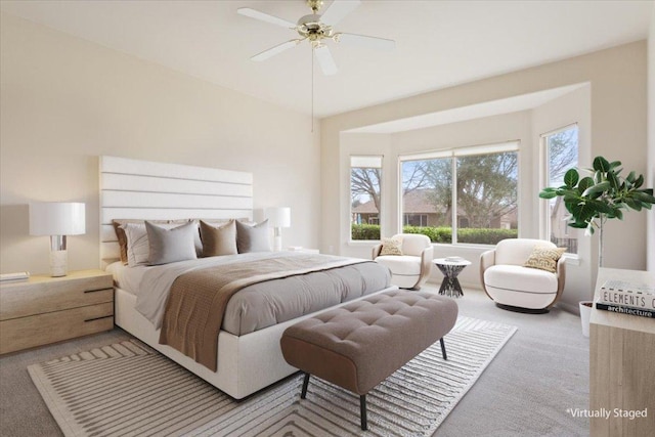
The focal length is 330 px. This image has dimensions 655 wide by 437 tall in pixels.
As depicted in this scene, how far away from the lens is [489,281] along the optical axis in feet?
13.0

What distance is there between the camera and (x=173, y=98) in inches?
162

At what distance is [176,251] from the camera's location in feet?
10.3

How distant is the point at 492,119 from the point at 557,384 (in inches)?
160

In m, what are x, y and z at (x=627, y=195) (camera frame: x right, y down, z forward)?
(2.65, -0.20, 2.88)

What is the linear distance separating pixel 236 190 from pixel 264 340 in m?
3.04

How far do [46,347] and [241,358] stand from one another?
216cm

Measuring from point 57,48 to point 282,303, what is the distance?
3432mm

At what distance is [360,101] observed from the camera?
532 cm

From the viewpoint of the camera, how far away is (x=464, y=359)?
257cm

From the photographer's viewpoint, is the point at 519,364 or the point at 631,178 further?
the point at 631,178

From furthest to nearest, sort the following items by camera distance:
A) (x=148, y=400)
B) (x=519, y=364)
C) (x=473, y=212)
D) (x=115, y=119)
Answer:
1. (x=473, y=212)
2. (x=115, y=119)
3. (x=519, y=364)
4. (x=148, y=400)

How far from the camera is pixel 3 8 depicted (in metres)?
2.90

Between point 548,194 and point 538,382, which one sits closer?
point 538,382

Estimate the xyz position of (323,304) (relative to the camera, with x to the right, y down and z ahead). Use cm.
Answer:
(-3, 66, 250)

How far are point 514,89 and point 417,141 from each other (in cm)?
185

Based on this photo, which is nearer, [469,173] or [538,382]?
[538,382]

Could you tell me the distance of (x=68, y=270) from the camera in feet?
10.8

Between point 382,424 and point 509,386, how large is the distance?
3.31 ft

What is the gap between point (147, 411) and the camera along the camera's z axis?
1.90m

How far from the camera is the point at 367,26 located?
313 cm

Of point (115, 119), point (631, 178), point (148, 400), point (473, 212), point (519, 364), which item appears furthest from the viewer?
point (473, 212)

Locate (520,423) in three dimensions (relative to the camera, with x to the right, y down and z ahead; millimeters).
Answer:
(1065, 1130, 1802)
